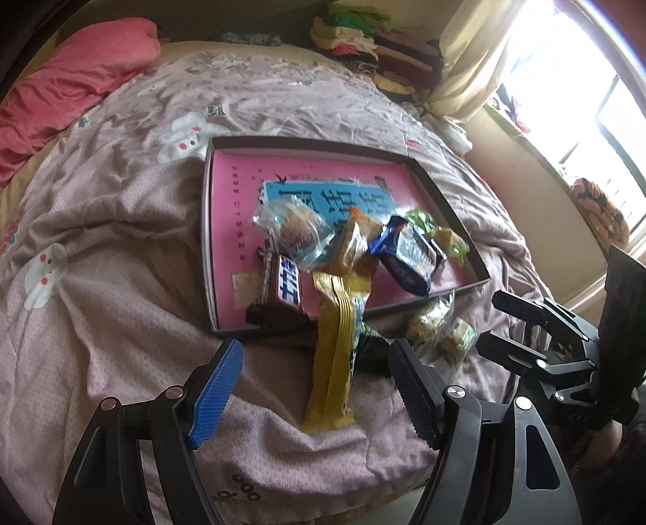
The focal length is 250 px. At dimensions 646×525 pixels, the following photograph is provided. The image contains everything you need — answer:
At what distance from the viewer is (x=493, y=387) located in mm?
215

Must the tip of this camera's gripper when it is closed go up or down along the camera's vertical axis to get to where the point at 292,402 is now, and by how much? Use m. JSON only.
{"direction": "down", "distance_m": 0.051}

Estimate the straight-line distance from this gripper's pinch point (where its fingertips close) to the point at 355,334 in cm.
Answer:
2.8

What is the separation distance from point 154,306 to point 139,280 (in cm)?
4.6

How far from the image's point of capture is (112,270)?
16.2 centimetres

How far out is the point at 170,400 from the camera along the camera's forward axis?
0.208ft

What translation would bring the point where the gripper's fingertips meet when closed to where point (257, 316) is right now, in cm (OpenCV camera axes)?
(-3.7, -1.0, 1.9)

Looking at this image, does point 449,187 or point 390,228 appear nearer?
point 390,228

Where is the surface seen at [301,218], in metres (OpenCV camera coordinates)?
(-0.013, -0.047, 0.201)

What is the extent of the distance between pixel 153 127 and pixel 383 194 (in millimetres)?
347

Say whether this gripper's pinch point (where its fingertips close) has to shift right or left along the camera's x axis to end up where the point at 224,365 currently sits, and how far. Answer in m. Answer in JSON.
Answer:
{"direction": "left", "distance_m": 0.037}

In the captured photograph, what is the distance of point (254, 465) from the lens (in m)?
0.112

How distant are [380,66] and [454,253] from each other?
1.716 metres

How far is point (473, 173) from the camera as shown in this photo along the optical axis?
0.502 meters

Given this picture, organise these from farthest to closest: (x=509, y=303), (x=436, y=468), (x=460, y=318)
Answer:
(x=460, y=318) > (x=509, y=303) > (x=436, y=468)

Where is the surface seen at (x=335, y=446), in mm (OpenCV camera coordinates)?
(12, 115, 140)

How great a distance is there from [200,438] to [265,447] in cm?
8.8

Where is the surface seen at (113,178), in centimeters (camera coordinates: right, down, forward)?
(-22.8, -11.0, 19.2)

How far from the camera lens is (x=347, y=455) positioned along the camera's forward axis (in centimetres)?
14.4

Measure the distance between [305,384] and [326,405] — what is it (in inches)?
0.91

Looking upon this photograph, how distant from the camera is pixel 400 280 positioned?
0.208m

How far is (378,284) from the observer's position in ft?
0.718

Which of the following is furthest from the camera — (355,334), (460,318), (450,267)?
(450,267)

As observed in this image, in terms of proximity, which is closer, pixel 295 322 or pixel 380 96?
pixel 295 322

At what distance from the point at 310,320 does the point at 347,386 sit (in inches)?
1.95

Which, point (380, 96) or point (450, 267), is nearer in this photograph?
point (450, 267)

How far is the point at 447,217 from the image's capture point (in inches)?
12.02
